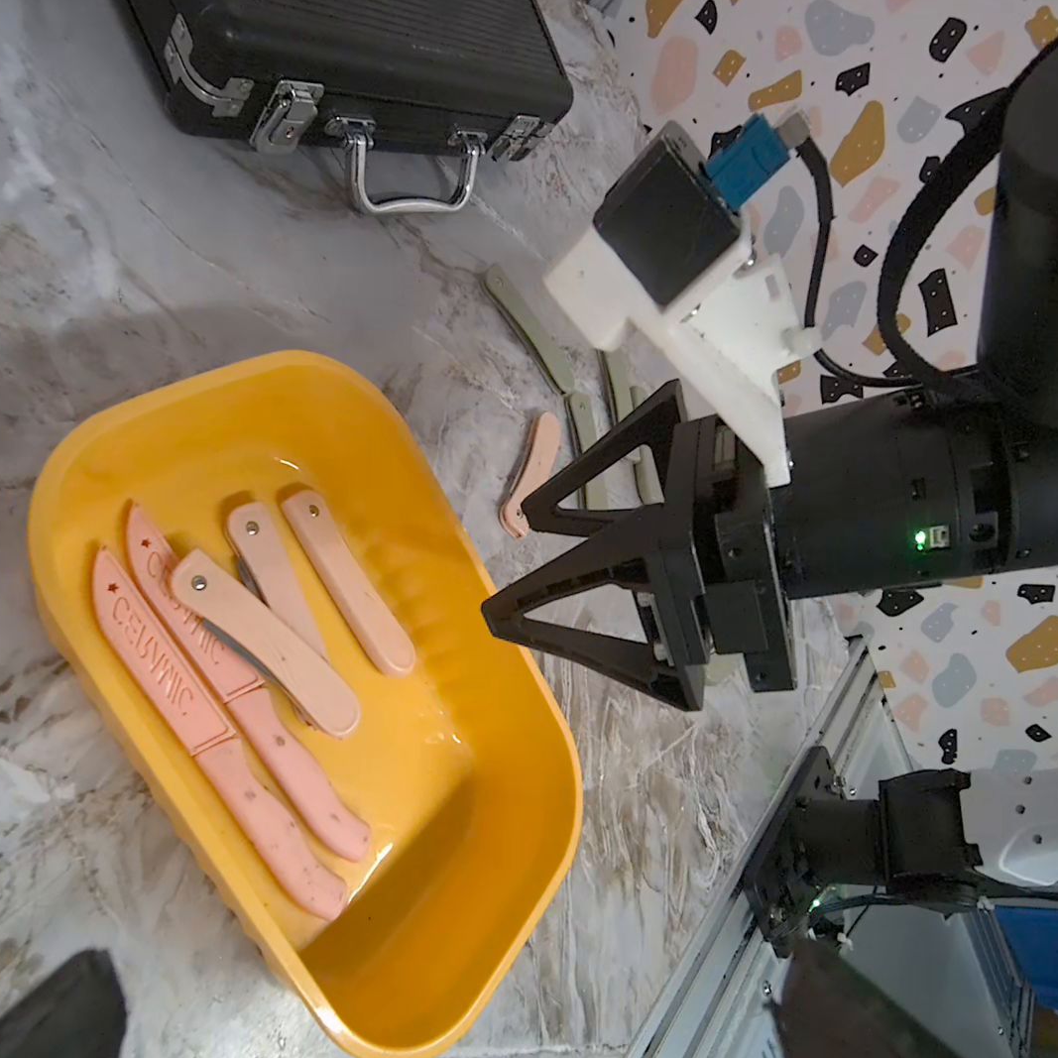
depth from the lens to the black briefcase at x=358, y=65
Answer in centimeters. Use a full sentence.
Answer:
From the lens, the black briefcase at x=358, y=65 is about 33.3 centimeters away.
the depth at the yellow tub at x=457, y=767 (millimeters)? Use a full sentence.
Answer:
The estimated depth of the yellow tub at x=457, y=767 from the camera is 351 millimeters.
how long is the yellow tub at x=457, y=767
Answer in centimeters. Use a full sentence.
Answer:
The longest visible dimension of the yellow tub at x=457, y=767 is 24.1 centimeters.
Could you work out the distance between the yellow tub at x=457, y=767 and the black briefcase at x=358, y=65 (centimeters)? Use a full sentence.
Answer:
The actual distance between the yellow tub at x=457, y=767 and the black briefcase at x=358, y=65 is close to 33.7 centimeters.
